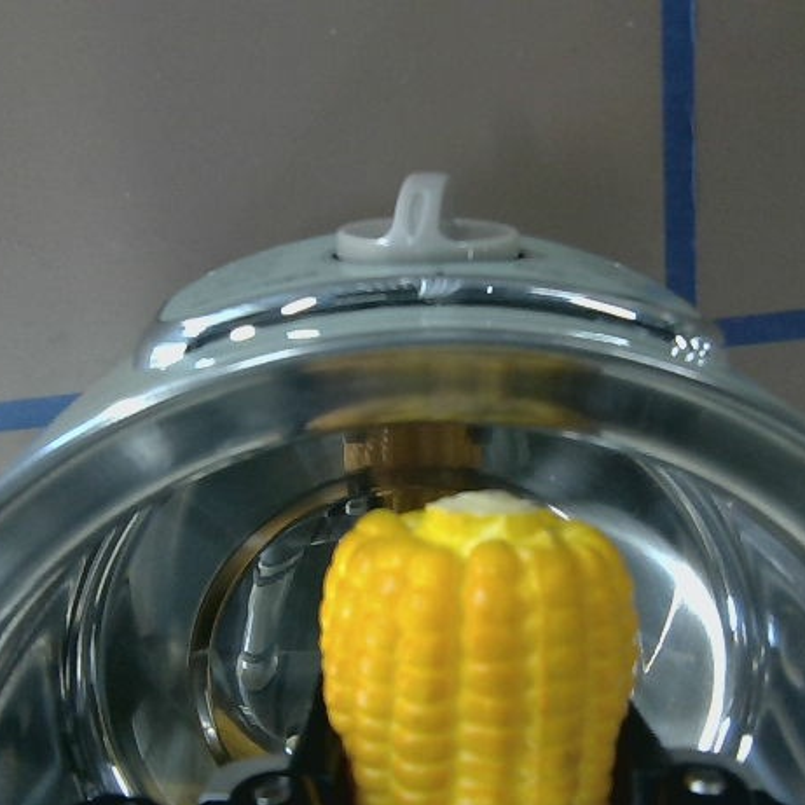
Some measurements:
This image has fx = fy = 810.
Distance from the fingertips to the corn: 4.9 cm.
